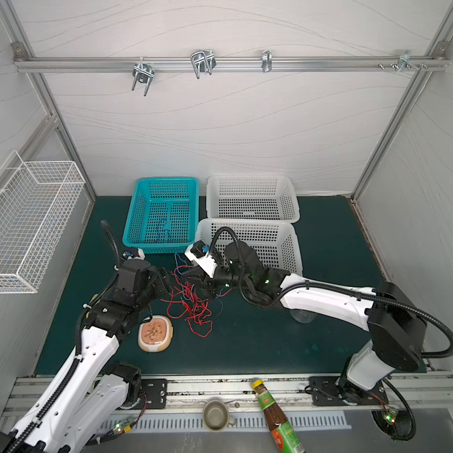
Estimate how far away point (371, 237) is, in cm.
117.2
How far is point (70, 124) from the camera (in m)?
1.009
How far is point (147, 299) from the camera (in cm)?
65.0
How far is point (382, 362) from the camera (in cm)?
49.4
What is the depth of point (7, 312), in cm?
73.8
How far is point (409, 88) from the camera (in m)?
0.902
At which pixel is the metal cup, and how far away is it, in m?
(216, 418), 0.712 m
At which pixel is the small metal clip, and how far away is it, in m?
(267, 63), 0.803 m
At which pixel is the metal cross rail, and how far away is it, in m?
(21, 64), 0.789 m
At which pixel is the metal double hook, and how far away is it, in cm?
(203, 61), 77.9 cm
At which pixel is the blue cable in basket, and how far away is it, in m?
(172, 226), 1.134 m
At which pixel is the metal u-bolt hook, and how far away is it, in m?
(144, 72), 0.832 m
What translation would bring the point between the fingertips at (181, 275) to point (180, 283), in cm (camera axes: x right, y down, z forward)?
-1.1, 3.7, 7.0
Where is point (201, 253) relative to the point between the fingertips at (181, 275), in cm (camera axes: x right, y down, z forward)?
6.0, -7.1, -9.8
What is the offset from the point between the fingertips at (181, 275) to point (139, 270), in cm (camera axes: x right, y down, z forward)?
-6.9, -4.2, -16.4
